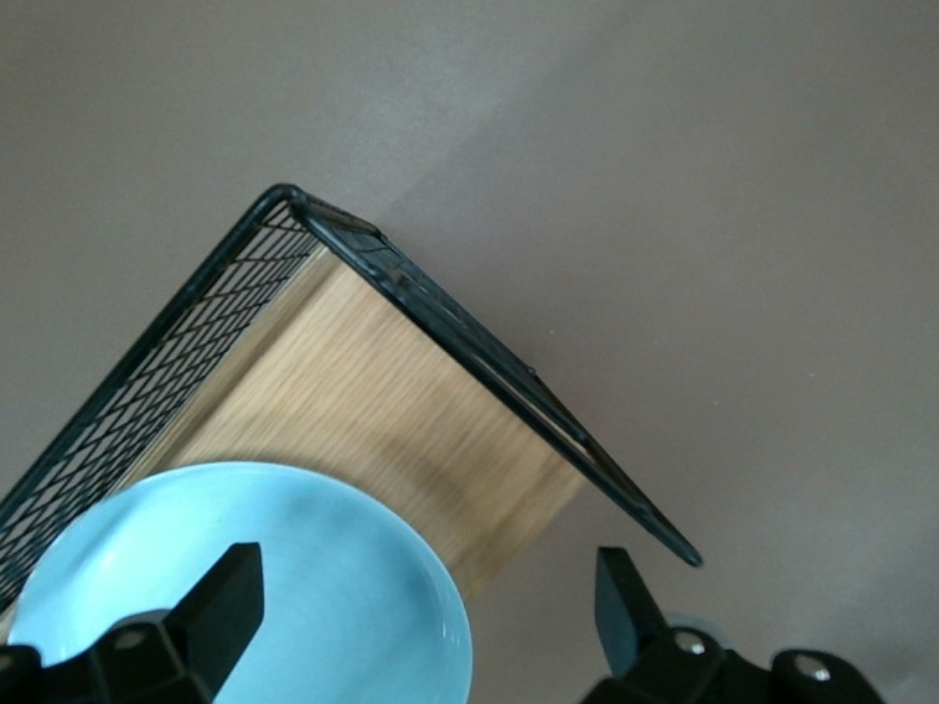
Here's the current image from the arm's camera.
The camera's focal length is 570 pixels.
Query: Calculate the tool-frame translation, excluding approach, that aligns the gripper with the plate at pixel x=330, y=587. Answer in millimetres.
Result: 49 millimetres to the left, then 47 millimetres down
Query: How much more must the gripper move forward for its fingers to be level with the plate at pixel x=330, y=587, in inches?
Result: approximately 2.8 inches
